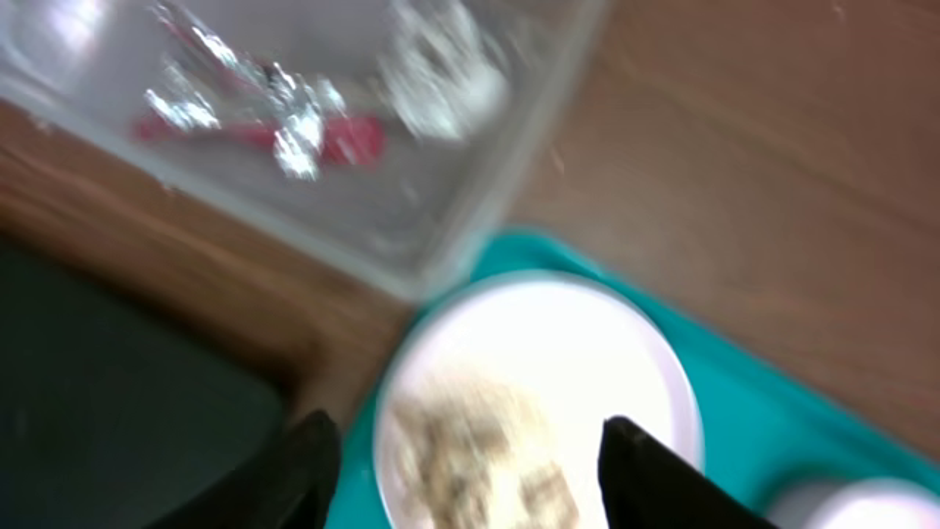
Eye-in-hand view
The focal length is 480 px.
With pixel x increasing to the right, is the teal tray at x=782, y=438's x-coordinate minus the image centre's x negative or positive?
positive
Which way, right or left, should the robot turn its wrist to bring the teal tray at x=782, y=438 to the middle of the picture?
right
